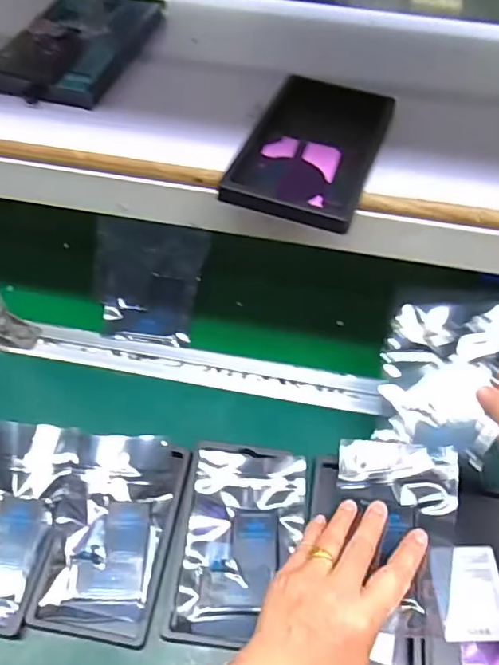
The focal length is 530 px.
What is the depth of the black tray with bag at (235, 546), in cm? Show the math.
Opposite edges: (255, 447), (220, 646)
Real size ≈ 16.8 cm
Size in pixels = √((255 − 220)² + (646 − 447)²) = 202 px
Distance = focal length × real size / size in pixels = 530 × 16.8 / 202 = 44.1 cm
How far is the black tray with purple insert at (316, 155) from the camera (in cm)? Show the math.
Opposite edges: (224, 172), (357, 208)
Real size ≈ 10.3 cm
Size in pixels = √((357 − 224)² + (208 − 172)²) = 138 px
Distance = focal length × real size / size in pixels = 530 × 10.3 / 138 = 39.6 cm
